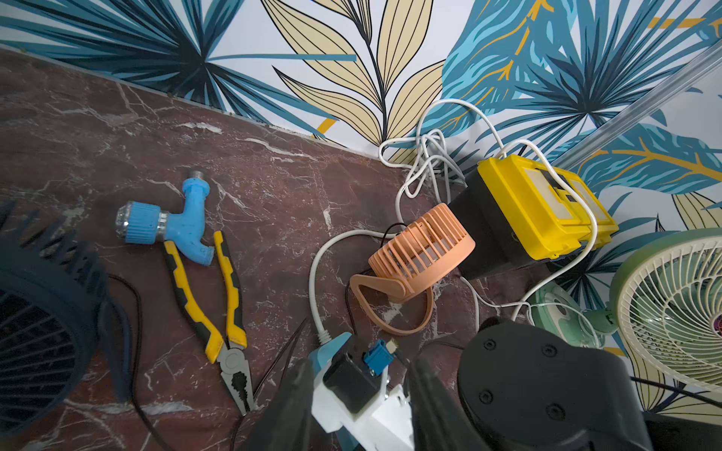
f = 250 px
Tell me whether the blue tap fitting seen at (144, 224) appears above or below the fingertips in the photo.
Above
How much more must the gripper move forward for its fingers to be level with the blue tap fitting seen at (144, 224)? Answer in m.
Approximately 0.151 meters
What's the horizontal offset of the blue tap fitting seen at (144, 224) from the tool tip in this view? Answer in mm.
Left: 204 millimeters
